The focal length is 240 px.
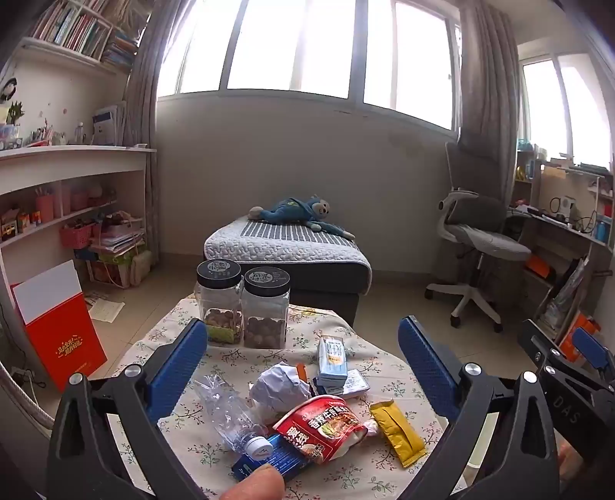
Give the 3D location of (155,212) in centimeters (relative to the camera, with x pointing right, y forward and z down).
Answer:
(-90.1, 123.0, -25.5)

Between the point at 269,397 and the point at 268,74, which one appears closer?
the point at 269,397

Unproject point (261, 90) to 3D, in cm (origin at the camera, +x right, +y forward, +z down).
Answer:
(-23.7, 110.2, -93.8)

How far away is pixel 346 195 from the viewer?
1331mm

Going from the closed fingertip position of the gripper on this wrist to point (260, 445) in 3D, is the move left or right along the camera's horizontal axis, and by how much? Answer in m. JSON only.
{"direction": "left", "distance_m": 0.048}

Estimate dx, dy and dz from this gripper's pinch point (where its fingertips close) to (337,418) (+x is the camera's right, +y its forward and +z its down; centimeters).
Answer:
(4.8, 13.6, 19.0)

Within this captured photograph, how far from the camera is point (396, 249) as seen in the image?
4.769 ft

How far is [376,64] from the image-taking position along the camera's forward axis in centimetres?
108.1

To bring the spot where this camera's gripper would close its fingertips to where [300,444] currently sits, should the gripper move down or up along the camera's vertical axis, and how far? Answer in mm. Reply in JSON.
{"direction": "down", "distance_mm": 207}

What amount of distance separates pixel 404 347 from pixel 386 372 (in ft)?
1.358

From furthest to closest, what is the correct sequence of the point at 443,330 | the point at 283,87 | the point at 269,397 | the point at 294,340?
the point at 283,87, the point at 443,330, the point at 294,340, the point at 269,397

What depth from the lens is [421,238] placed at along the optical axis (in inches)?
56.55

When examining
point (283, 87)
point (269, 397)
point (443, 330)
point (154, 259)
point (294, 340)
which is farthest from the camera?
point (154, 259)

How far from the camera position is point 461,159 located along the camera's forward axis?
1147mm

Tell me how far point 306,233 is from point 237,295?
0.524 meters

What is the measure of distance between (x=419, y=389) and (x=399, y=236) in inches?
46.36

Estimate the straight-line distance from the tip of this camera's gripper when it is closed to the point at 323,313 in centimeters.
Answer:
50.8

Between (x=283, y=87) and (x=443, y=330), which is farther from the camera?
(x=283, y=87)

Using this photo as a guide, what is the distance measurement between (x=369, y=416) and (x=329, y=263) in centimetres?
48.9

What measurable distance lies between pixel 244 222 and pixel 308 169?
0.520 meters

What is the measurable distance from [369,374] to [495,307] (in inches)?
56.67

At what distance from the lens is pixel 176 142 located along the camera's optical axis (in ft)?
3.789

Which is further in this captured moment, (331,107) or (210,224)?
(210,224)

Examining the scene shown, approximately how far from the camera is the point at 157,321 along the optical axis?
868 mm

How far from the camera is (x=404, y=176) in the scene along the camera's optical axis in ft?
4.282

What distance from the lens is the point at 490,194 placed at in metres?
1.144

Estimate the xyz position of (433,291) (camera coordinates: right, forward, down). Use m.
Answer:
(0.891, 1.424, 0.249)
